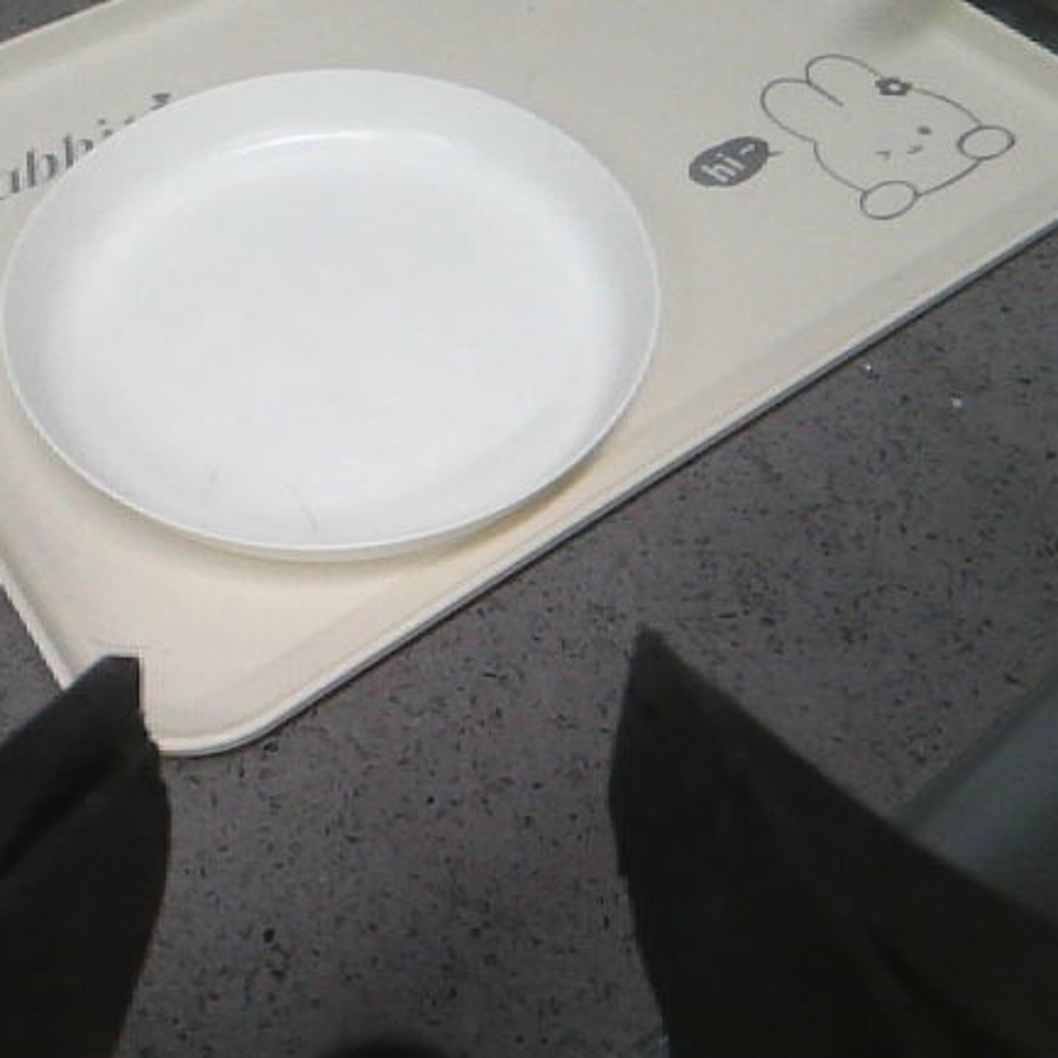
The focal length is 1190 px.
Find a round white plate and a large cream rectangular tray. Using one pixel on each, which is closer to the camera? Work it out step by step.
Round white plate: at (331, 313), depth ≈ 35.2 cm
Large cream rectangular tray: at (744, 72), depth ≈ 41.8 cm
Compare the depths: 35.2 < 41.8
Closer to the camera: round white plate
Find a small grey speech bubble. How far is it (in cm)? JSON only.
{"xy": [731, 162], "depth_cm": 39.1}
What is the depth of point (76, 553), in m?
0.308
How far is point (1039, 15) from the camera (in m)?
0.434
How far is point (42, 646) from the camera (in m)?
0.283
